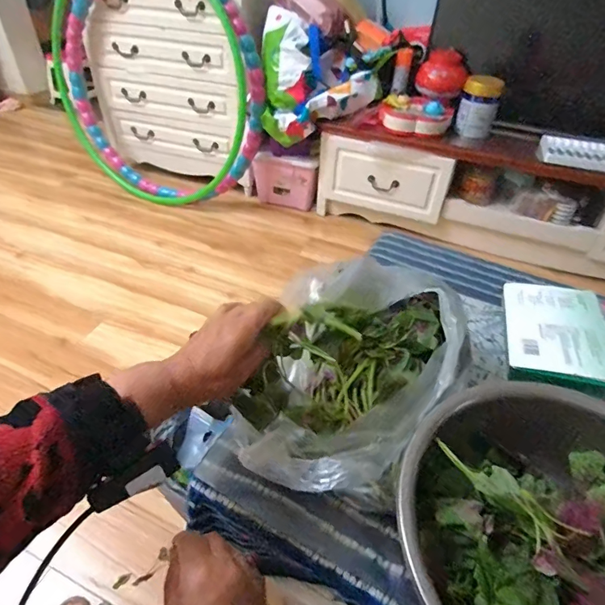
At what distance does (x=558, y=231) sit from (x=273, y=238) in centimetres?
110.6

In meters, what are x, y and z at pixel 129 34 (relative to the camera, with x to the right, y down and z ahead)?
(-0.708, -1.099, 1.730)

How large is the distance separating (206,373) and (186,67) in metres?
1.757

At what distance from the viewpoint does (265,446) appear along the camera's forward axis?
0.434 metres

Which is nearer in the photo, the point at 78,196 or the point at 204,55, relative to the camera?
the point at 204,55

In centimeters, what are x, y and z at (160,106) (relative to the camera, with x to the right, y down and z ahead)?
(-63.4, -87.6, 189.1)

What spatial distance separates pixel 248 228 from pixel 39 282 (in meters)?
0.808

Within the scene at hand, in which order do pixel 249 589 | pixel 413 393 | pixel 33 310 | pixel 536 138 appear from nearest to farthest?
pixel 249 589 → pixel 413 393 → pixel 33 310 → pixel 536 138

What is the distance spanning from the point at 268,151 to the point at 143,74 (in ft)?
2.134

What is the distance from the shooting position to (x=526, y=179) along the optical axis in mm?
1552

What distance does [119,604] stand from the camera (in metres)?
0.790

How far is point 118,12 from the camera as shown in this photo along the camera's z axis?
1.698 meters

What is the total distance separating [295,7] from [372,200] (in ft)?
2.472

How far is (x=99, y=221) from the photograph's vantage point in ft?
5.751

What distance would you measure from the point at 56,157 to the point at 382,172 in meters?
1.815

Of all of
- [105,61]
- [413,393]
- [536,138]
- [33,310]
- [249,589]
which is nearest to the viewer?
[249,589]

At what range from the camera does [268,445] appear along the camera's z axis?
43.4 centimetres

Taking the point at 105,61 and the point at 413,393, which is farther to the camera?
the point at 105,61

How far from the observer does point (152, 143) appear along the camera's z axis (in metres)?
2.028

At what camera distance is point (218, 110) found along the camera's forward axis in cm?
180.9

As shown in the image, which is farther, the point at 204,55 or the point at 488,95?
the point at 204,55

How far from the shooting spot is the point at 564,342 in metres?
0.523

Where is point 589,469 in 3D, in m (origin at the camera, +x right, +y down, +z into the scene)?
(0.296, 0.172, 0.435)
